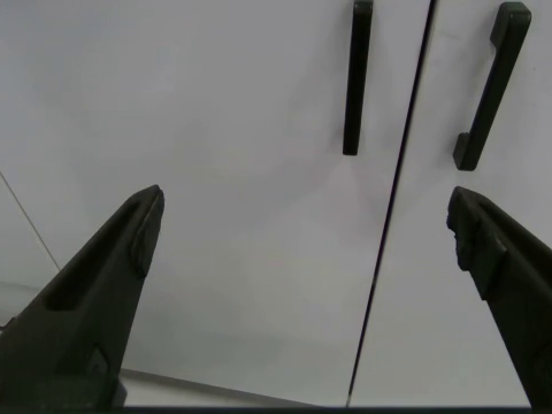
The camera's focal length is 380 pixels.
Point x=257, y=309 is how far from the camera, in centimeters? 43.3
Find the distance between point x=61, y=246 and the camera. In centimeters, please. 46.8
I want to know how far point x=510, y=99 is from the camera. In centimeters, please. 23.4
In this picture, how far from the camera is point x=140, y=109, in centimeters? 30.9
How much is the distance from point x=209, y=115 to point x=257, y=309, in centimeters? 23.6
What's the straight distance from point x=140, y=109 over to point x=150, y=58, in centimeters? 4.7
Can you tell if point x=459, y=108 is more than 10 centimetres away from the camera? Yes
